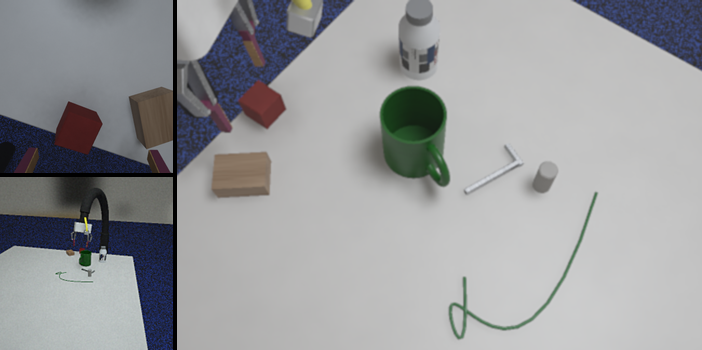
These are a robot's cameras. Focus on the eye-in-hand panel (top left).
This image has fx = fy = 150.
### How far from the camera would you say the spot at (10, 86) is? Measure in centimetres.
15.9 centimetres

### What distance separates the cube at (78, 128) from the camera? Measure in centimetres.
14.1 centimetres

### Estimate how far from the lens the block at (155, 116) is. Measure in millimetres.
161 millimetres

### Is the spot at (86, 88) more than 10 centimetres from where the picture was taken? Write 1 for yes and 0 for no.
1

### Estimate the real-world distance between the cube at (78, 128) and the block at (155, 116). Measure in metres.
0.083 metres

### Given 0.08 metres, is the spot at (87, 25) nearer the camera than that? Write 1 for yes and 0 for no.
0

